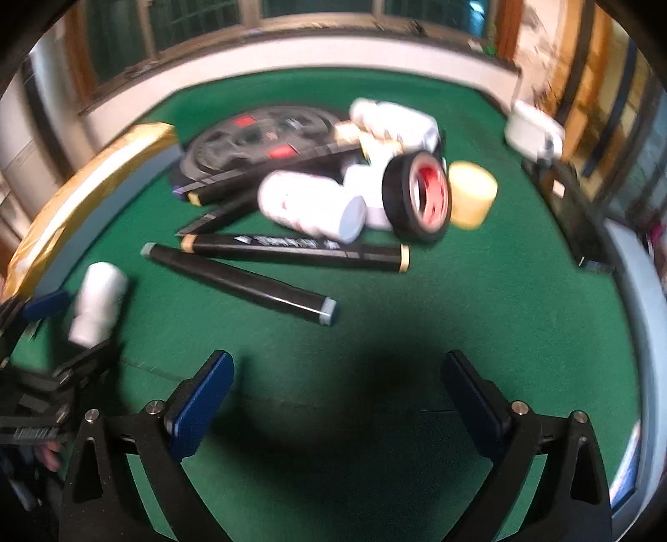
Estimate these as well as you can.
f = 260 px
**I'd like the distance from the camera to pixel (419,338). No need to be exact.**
13 cm or so.

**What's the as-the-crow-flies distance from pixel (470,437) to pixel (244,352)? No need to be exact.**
~12 cm

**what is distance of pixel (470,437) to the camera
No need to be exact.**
Looks like 10 cm.

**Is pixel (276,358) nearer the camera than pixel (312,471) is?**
no

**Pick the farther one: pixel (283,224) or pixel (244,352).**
It's pixel (283,224).

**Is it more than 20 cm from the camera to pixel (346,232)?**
no

